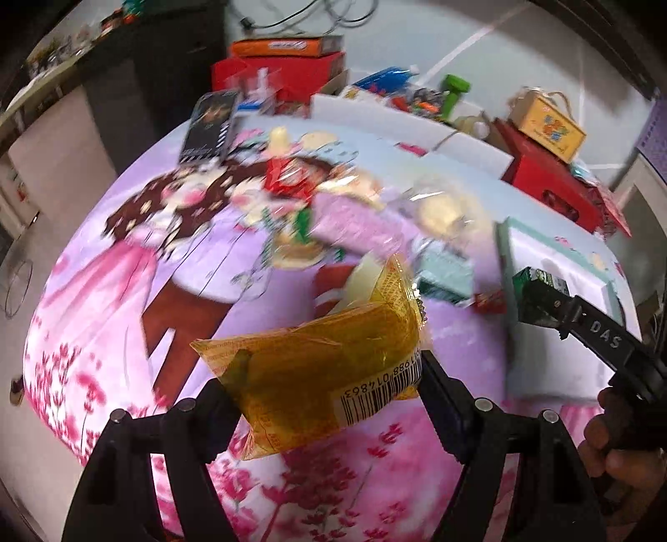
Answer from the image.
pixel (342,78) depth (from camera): 52.6 cm
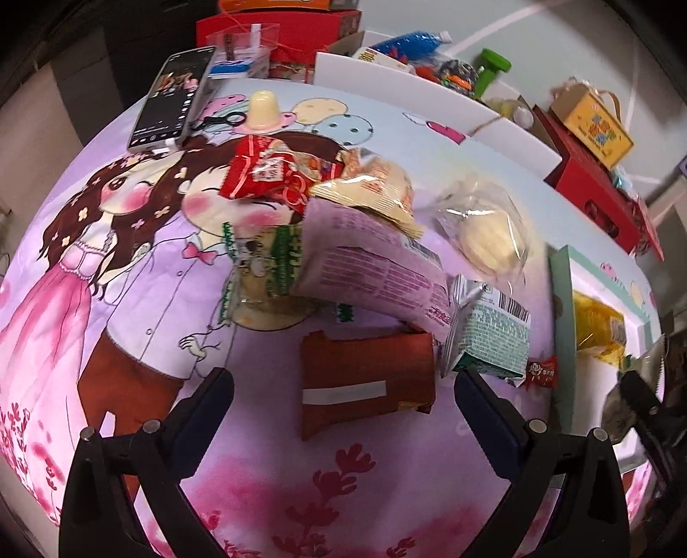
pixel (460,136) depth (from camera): 26.9 cm
